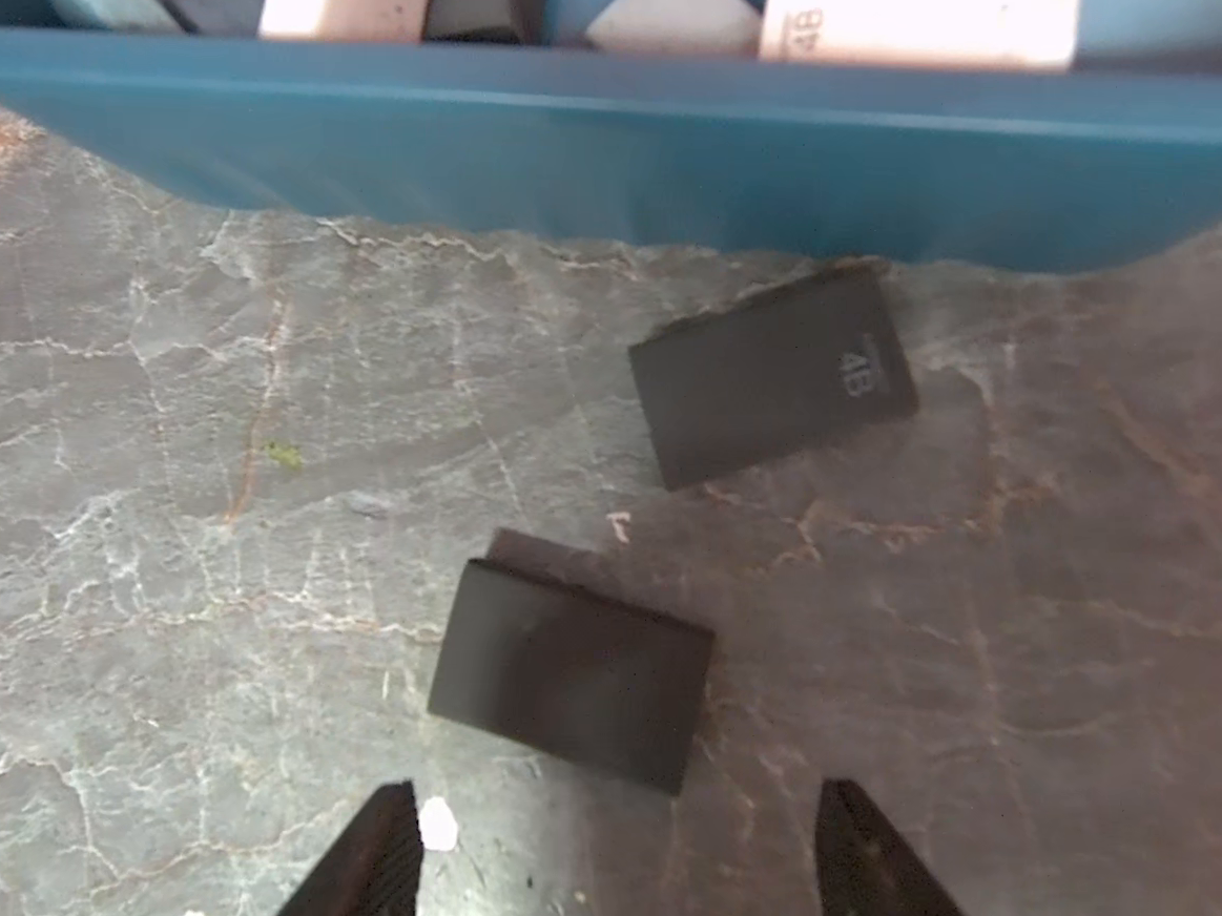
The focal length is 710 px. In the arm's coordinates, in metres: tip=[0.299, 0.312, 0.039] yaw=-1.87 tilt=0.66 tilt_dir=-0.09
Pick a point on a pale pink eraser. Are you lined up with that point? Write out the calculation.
Pale pink eraser: at (980, 13)
Going straight down, the gripper lands at: (634, 795)
Error right in the picture: about 0.052 m
Error up in the picture: about 0.107 m
Picture right, in the arm's axes = (cos(yaw), sin(yaw)) = (cos(-1.87), sin(-1.87)) = (-0.295, -0.956)
Picture up, in the arm's axes = (-sin(yaw), cos(yaw)) = (0.956, -0.295)
Move = error right * picture right + error up * picture up = 0.052 * (-0.295, -0.956) + 0.107 * (0.956, -0.295) = (0.087, -0.081) m
Target = tip + move = (0.299, 0.312) + (0.087, -0.081) = (0.386, 0.231) m
Length of the move = sqrt(0.087^2 + (-0.081)^2) = 0.119 m
Lined up (within 0.02 m)? 0.119 >= 0.02, so no
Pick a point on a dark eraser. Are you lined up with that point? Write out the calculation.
Dark eraser: at (757, 380)
Going straight down, the gripper lands at: (634, 795)
Error right in the picture: about 0.019 m
Error up in the picture: about 0.063 m
Picture right, in the arm's axes = (cos(yaw), sin(yaw)) = (cos(-1.87), sin(-1.87)) = (-0.295, -0.956)
Picture up, in the arm's axes = (-sin(yaw), cos(yaw)) = (0.956, -0.295)
Move = error right * picture right + error up * picture up = 0.019 * (-0.295, -0.956) + 0.063 * (0.956, -0.295) = (0.055, -0.037) m
Target = tip + move = (0.299, 0.312) + (0.055, -0.037) = (0.354, 0.275) m
Length of the move = sqrt(0.055^2 + (-0.037)^2) = 0.066 m
Lined up (within 0.02 m)? 0.066 >= 0.02, so no
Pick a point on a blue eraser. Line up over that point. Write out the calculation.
Blue eraser: at (1184, 8)
Going straight down, the gripper lands at: (634, 795)
Error right in the picture: about 0.089 m
Error up in the picture: about 0.118 m
Picture right, in the arm's axes = (cos(yaw), sin(yaw)) = (cos(-1.87), sin(-1.87)) = (-0.295, -0.956)
Picture up, in the arm's axes = (-sin(yaw), cos(yaw)) = (0.956, -0.295)
Move = error right * picture right + error up * picture up = 0.089 * (-0.295, -0.956) + 0.118 * (0.956, -0.295) = (0.087, -0.120) m
Target = tip + move = (0.299, 0.312) + (0.087, -0.120) = (0.386, 0.192) m
Length of the move = sqrt(0.087^2 + (-0.120)^2) = 0.148 m
Already lined up (within 0.02 m)? 0.148 >= 0.02, so no
